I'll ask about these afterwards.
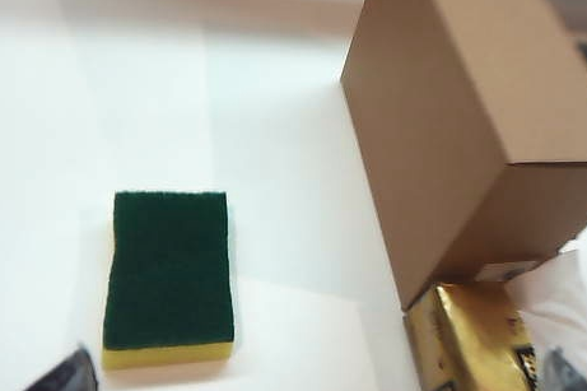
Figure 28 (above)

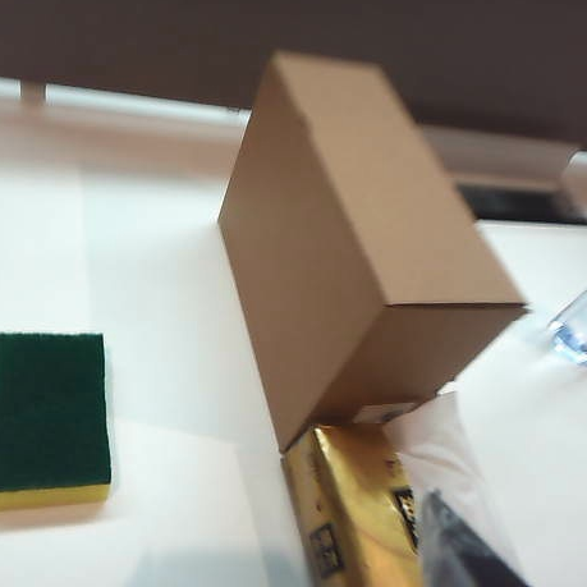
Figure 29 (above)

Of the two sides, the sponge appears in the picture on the left.
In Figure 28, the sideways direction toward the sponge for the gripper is left.
